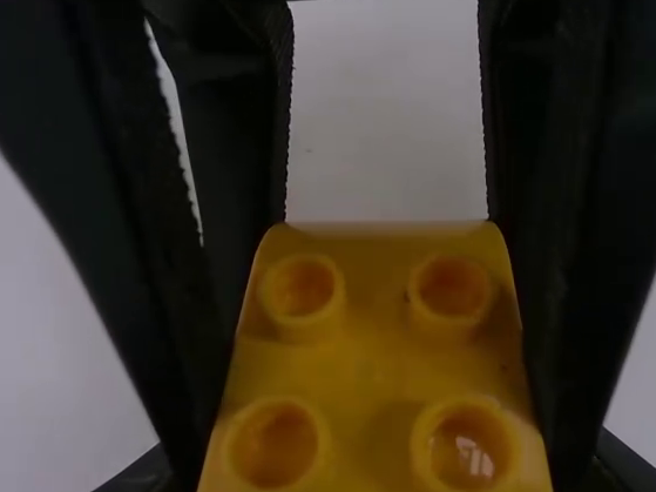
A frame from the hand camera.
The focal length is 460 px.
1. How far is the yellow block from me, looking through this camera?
5.6 cm
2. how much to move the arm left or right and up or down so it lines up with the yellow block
0.1 cm to the left, 3.0 cm up
